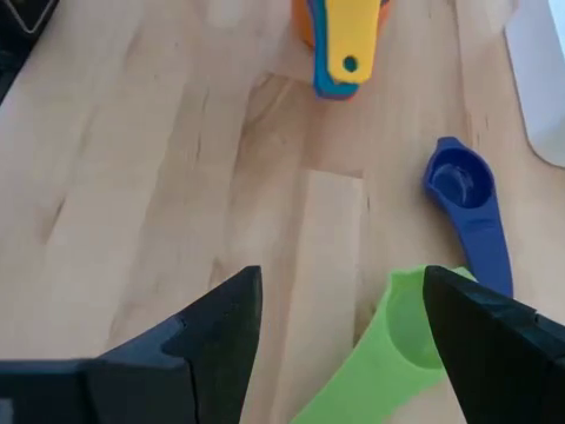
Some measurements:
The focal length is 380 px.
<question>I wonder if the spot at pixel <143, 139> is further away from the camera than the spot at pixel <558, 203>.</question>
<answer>No.</answer>
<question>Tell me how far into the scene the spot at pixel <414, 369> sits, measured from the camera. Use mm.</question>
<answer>Somewhere near 209 millimetres.</answer>
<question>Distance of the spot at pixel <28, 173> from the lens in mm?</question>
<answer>Depth: 240 millimetres.</answer>
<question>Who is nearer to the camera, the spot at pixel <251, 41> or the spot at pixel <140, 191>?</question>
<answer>I'd say the spot at pixel <140, 191>.</answer>
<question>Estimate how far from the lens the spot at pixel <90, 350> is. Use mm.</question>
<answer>Roughly 209 millimetres.</answer>
